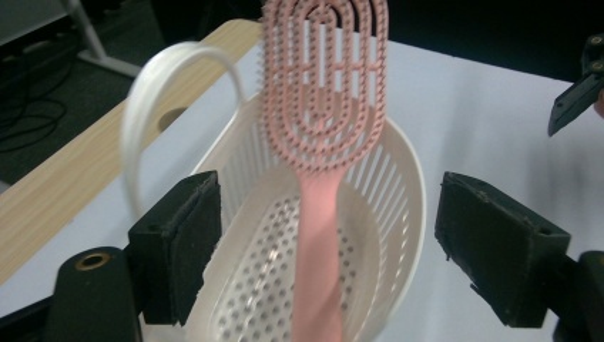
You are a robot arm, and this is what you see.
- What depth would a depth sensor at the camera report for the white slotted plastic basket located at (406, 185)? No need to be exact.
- 0.17 m
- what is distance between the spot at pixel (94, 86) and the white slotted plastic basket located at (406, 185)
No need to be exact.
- 1.65 m
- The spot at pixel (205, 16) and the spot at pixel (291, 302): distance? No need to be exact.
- 1.33 m
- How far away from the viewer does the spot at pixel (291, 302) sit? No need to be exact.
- 0.21 m
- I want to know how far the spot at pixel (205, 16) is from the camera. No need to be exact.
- 1.26 m
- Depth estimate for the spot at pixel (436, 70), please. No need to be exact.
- 0.40 m
